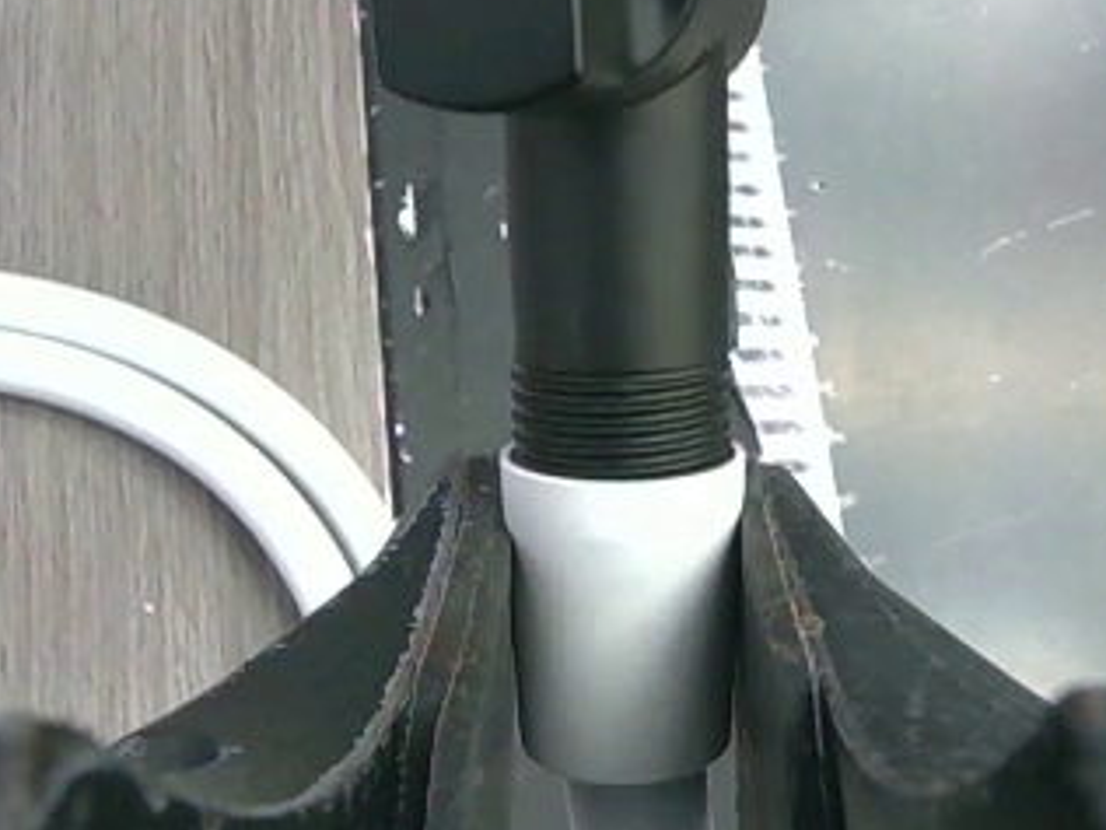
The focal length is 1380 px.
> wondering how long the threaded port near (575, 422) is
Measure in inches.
0.7 inches
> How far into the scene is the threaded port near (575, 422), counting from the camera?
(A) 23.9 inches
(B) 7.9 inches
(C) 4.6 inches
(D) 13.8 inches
(C)
